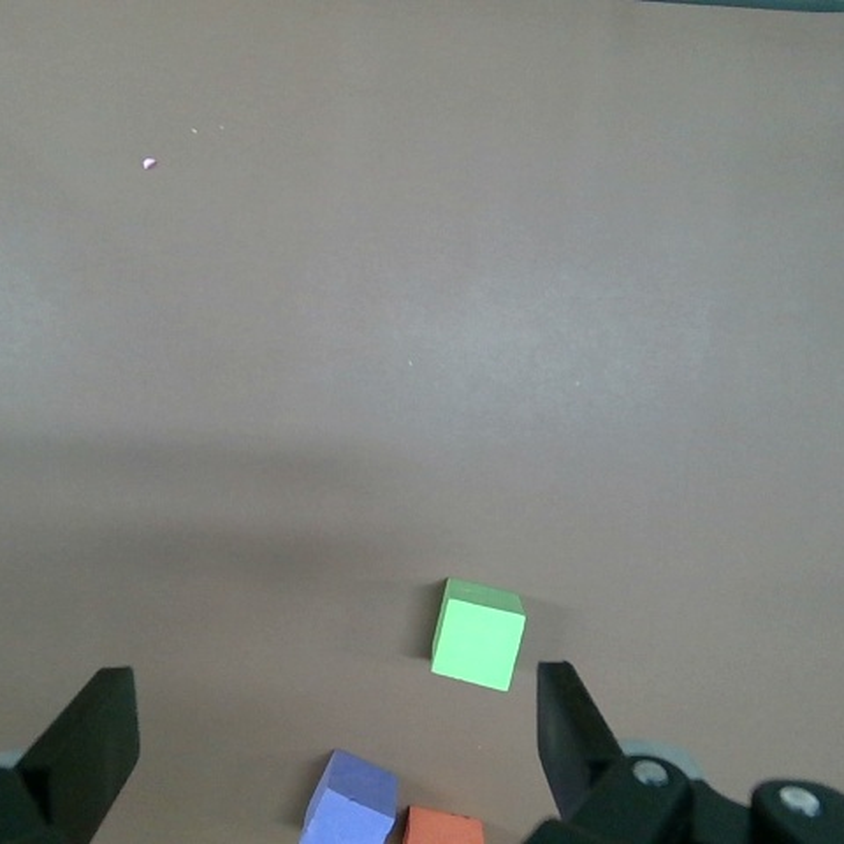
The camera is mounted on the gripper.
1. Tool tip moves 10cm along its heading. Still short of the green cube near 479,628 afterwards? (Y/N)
Y
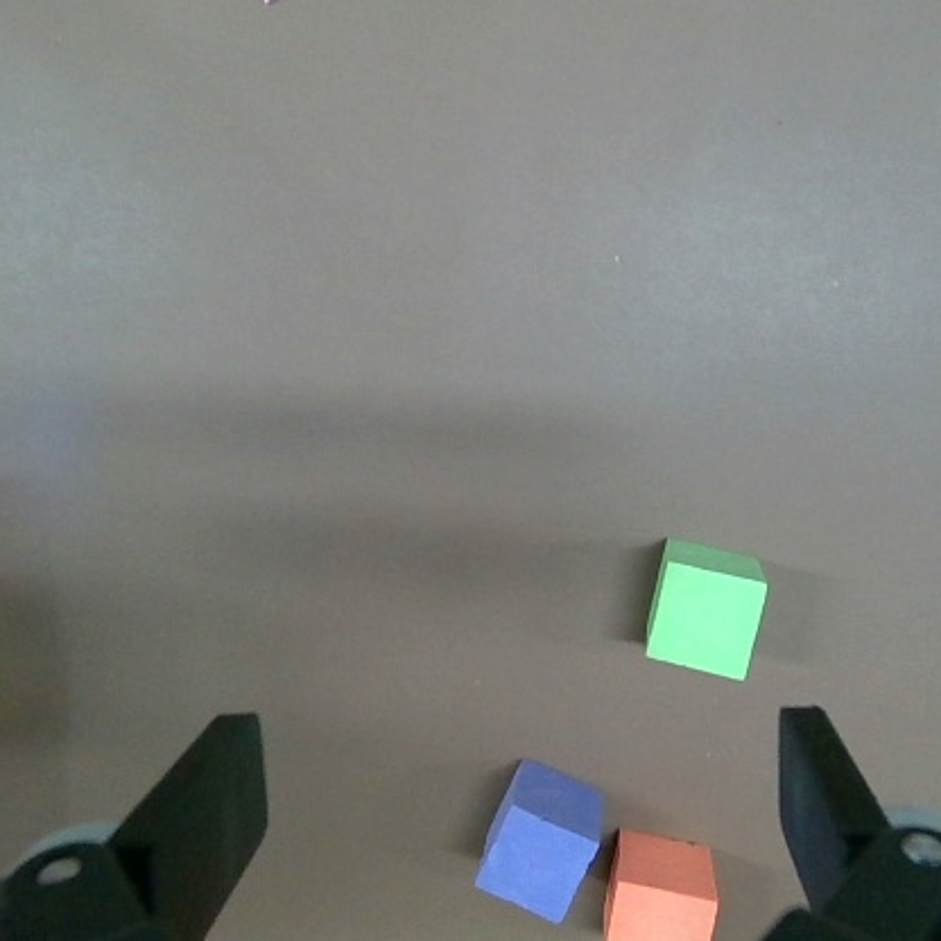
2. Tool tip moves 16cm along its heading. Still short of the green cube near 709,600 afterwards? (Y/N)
Y
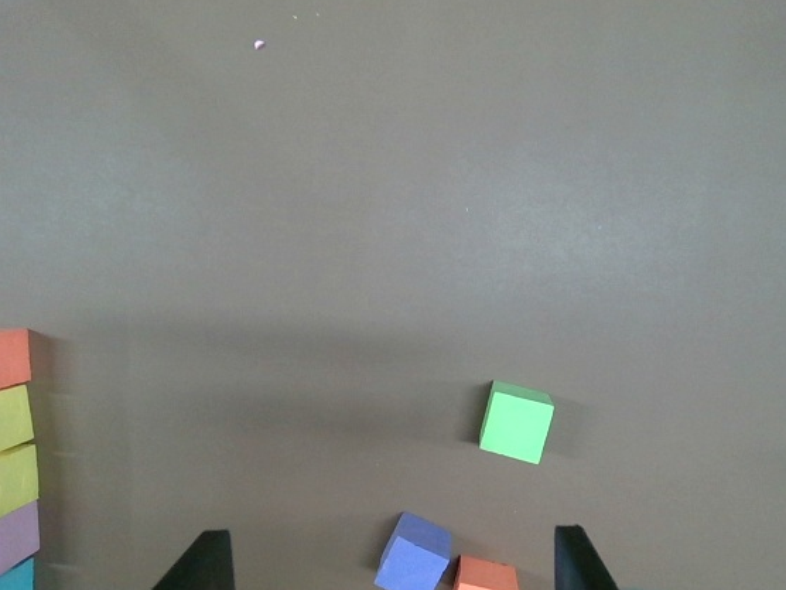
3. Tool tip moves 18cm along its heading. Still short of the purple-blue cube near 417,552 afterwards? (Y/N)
Y
